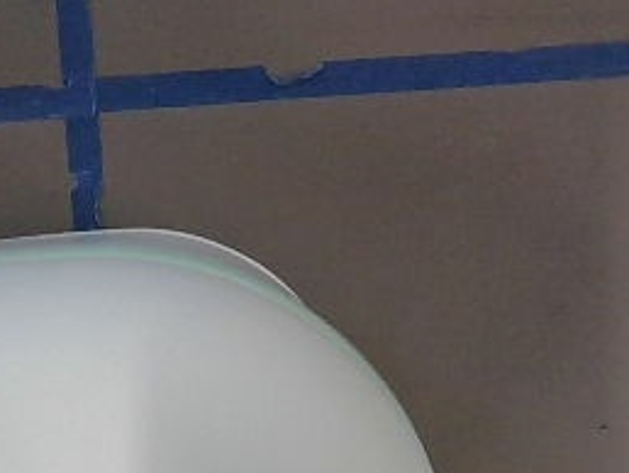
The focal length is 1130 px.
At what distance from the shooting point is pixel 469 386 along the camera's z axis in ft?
1.125

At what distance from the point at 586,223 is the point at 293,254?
86 mm

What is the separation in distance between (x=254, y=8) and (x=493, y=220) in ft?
0.305

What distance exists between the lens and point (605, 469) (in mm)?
348

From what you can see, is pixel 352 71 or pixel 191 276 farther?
pixel 352 71

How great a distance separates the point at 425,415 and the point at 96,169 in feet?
0.404

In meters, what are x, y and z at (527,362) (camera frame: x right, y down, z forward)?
(0.064, 0.038, 0.344)

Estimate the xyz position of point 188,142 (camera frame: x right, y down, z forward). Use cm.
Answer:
(-3.7, -2.7, 33.1)

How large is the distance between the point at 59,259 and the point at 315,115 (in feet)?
0.554

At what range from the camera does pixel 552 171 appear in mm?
340

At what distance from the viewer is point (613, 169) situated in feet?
1.121

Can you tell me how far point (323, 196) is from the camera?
1.099 ft

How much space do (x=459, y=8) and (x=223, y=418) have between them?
20.5 cm

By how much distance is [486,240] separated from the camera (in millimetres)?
340

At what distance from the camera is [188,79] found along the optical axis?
330 millimetres

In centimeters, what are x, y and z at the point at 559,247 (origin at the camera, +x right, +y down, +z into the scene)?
(7.2, 0.4, 34.2)

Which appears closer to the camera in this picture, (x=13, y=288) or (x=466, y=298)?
(x=13, y=288)

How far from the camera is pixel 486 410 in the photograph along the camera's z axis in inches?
13.54

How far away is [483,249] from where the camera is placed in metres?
0.340

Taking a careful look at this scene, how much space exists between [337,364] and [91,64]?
0.181 metres

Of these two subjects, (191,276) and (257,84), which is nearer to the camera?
(191,276)
